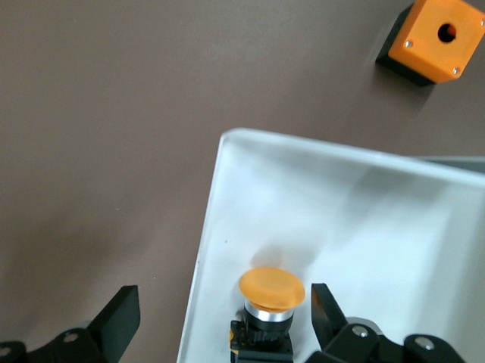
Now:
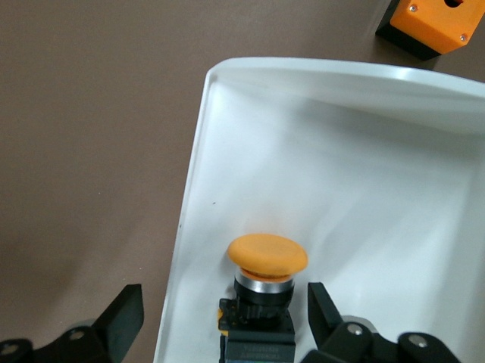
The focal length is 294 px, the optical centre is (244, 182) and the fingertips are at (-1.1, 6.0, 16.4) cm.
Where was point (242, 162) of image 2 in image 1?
[251, 208]
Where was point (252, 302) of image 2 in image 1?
[258, 328]
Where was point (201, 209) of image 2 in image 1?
[215, 247]
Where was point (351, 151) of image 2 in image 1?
[343, 197]
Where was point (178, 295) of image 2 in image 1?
[195, 316]
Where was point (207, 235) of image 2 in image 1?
[220, 268]
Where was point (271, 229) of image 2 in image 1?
[274, 263]
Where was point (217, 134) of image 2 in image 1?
[229, 186]
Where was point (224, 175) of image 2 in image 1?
[235, 218]
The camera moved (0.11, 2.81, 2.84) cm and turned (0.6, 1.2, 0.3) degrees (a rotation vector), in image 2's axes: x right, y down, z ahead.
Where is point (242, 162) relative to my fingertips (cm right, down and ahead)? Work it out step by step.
In image 1: (251, 208)
Lens distortion: small
Without the rotation = (251, 208) rotated by (-0.6, -1.2, -0.3) degrees = (245, 211)
Shift in y = 211 - 162 = 49 px
Pixels from centre = 211 - 182 = 29 px
Depth = (focal length * move down - pixels from centre * move ahead) / shift = (294 * 2.81 - 29 * 2.84) / 49 = (826.14 - 82.36) / 49 = 743.78 / 49 = 15.2 cm
Right of the camera = (x - centre x) * depth / focal length = (242 - 244) * 15.2 / 294 = -0.1 cm
Down from the camera = (y - centre y) * depth / focal length = (162 - 182) * 15.2 / 294 = -1.0 cm
From the fingertips = (right, down, depth) - fingertips = (-0.1, -1.0, 15.2) - (-1.1, 6.0, 16.4) = (1.0, -7.0, -1.2) cm
Between the fingers? no
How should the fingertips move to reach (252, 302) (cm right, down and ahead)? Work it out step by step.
In image 1: (258, 328)
Lens distortion: small
Without the rotation = (258, 328) rotated by (-0.6, -1.2, -0.3) degrees = (253, 332)
Shift in y = 332 - 302 = 30 px
Pixels from centre = 332 - 182 = 150 px
Depth = (focal length * move down - pixels from centre * move ahead) / shift = (294 * 2.81 - 150 * 2.84) / 30 = (826.14 - 426) / 30 = 400.14 / 30 = 13.3 cm
Right of the camera = (x - centre x) * depth / focal length = (252 - 244) * 13.3 / 294 = 0.4 cm
Down from the camera = (y - centre y) * depth / focal length = (302 - 182) * 13.3 / 294 = 5.4 cm
From the fingertips = (right, down, depth) - fingertips = (0.4, 5.4, 13.3) - (-1.1, 6.0, 16.4) = (1.5, -0.6, -3.1) cm
Between the fingers? maybe
